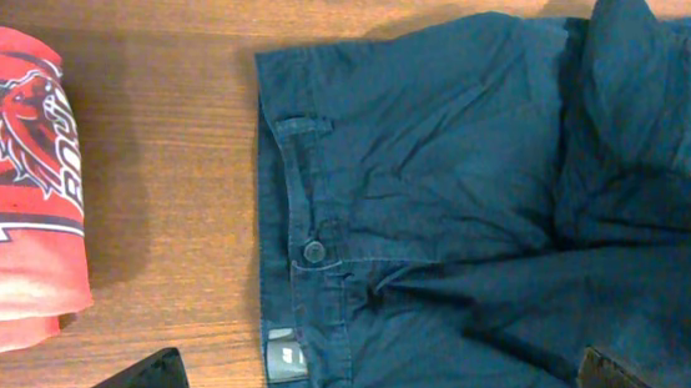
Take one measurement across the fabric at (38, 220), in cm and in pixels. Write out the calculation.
Physical span ~ 20.9 cm
Endpoints: (38, 41), (38, 342)
Span in pixels = 342 - 41 = 301 px
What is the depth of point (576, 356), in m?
0.307
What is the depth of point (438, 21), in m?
0.374
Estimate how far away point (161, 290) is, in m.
0.300
